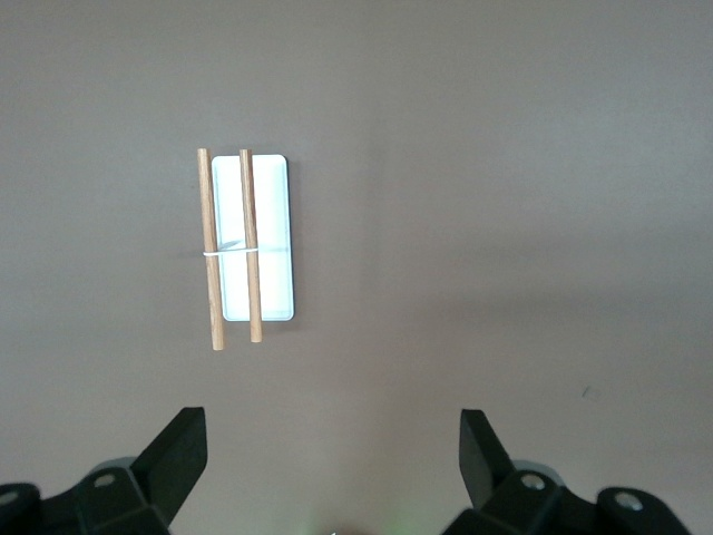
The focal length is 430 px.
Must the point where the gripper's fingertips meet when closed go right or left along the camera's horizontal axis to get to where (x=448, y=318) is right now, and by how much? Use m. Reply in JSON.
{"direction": "right", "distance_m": 0.143}

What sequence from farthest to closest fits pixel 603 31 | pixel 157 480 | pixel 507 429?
pixel 507 429 → pixel 603 31 → pixel 157 480

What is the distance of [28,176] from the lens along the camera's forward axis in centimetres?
62.9

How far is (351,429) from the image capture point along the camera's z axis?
684 mm

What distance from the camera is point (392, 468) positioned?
2.276ft

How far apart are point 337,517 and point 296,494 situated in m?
0.078

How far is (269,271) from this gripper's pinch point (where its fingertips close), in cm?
49.4

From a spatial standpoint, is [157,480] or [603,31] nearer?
[157,480]

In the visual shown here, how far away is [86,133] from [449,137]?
20.49 inches

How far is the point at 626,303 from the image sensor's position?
25.15 inches

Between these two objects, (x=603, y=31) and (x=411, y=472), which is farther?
(x=411, y=472)

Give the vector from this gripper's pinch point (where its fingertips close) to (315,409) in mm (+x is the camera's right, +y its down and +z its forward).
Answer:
(-59, 154, 515)

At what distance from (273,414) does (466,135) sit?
20.13 inches

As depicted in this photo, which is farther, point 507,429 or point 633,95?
point 507,429

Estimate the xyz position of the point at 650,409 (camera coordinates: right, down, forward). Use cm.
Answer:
(45.1, 21.4, 66.6)

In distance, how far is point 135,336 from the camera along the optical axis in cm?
66.6

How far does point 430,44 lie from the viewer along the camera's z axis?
586 millimetres

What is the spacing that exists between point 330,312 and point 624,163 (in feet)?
1.551

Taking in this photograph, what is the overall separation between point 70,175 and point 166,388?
350 millimetres

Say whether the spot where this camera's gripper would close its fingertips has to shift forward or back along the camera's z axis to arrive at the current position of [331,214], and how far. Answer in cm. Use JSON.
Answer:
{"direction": "forward", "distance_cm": 46.3}

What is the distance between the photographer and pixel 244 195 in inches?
20.67

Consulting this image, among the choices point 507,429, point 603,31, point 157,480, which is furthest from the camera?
point 507,429

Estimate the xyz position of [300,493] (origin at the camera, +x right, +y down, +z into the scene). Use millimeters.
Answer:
(-98, 363, 705)

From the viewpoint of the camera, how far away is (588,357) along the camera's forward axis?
65.4cm

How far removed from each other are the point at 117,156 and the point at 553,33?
2.079 ft

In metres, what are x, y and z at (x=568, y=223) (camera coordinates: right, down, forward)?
(0.302, -0.071, 0.621)

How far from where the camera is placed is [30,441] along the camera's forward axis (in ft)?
2.300
